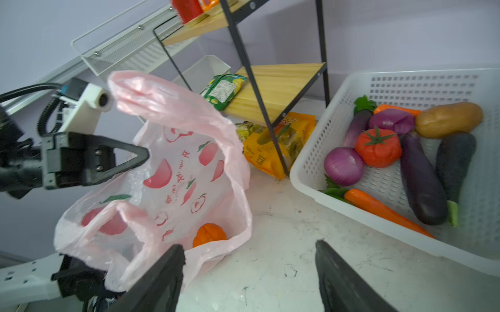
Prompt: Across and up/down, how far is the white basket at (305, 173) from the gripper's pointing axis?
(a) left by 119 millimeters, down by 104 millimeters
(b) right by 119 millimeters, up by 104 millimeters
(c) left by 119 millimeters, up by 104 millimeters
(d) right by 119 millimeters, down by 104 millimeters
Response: (d)

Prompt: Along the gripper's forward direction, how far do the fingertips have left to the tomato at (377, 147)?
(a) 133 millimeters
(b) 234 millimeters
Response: (b)

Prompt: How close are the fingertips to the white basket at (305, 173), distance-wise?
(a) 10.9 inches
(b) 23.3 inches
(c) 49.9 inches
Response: (a)

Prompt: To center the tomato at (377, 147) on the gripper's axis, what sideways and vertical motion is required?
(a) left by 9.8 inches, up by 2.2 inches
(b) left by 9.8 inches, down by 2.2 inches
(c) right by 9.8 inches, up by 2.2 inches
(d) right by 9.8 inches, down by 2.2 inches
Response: (d)

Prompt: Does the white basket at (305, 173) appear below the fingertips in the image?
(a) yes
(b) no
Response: (b)

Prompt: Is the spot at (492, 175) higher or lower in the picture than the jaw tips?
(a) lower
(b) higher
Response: (b)

